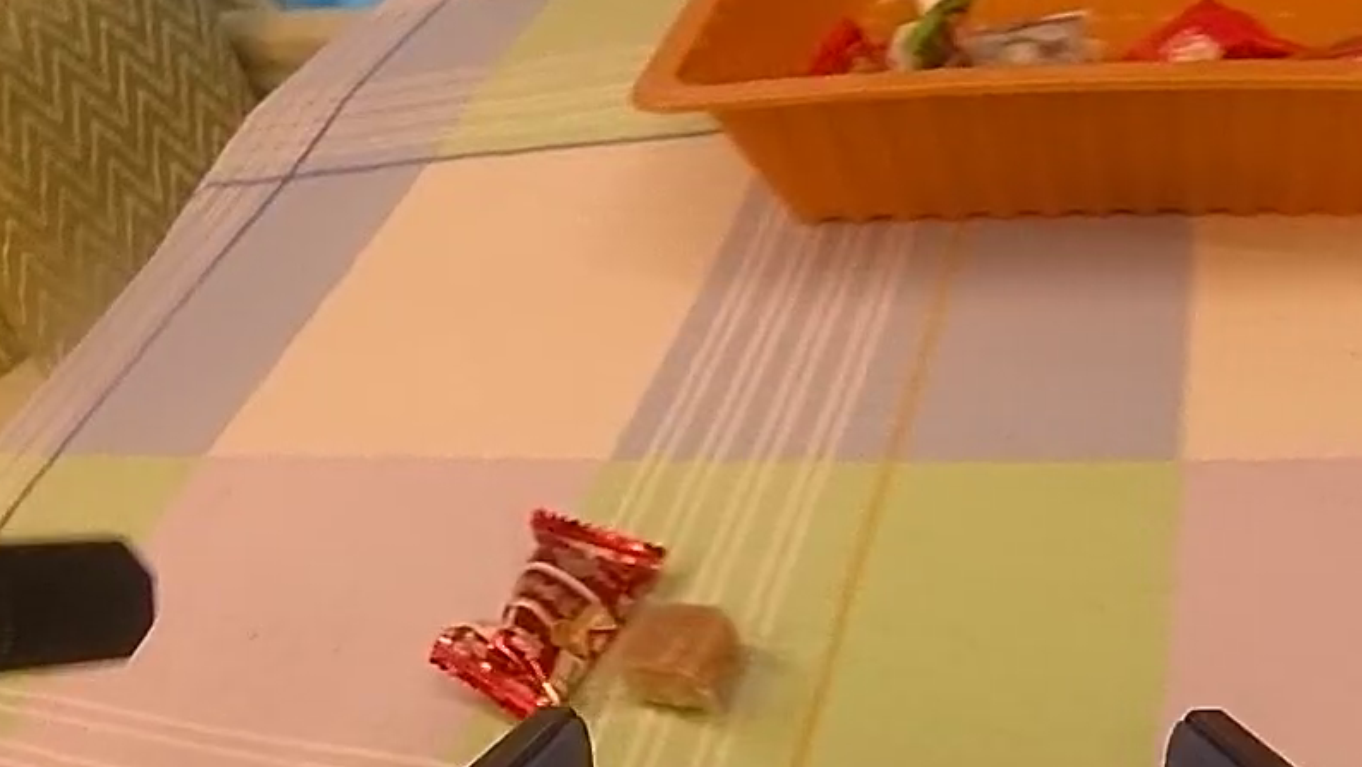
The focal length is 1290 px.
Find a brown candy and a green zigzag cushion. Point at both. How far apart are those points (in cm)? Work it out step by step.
Brown candy: at (685, 651), depth ≈ 26.8 cm
Green zigzag cushion: at (45, 124), depth ≈ 102.8 cm
Gap in the image plane ≈ 83.0 cm
Depth gap = 102.8 - 26.8 = 76.0 cm
Total distance = √(gap in the image plane² + depth gap²) = √(83.0² + 76.0²) = 112.5 cm
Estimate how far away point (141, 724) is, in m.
0.290
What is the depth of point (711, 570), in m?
0.304
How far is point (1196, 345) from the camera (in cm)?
33.4
